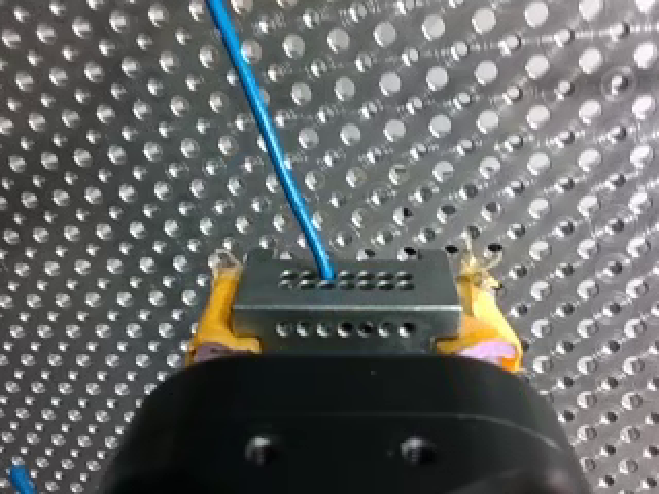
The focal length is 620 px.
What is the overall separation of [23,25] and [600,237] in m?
0.29

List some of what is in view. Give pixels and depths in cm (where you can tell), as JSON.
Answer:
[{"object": "blue cable", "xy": [264, 124]}, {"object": "perforated counter", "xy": [633, 155], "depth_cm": 25.1}]

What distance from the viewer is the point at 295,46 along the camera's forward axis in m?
0.28

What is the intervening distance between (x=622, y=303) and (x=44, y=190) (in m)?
0.29

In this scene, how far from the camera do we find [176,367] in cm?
35.4

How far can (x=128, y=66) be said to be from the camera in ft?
0.98

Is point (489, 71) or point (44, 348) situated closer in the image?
point (489, 71)

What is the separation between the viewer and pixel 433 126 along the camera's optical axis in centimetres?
27.0

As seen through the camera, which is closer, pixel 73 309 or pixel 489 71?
pixel 489 71

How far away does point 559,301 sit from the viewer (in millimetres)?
281

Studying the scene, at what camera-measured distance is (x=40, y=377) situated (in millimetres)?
384

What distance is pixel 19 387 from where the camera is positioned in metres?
0.39

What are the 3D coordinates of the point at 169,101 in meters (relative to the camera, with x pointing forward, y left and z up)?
(0.300, 0.076, 0.069)

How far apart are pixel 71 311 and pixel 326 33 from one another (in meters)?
0.21

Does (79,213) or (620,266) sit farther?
(79,213)

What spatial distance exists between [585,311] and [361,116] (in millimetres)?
135

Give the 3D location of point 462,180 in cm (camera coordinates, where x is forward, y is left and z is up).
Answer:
(27.5, -5.9, 3.0)

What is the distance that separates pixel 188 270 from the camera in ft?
1.08
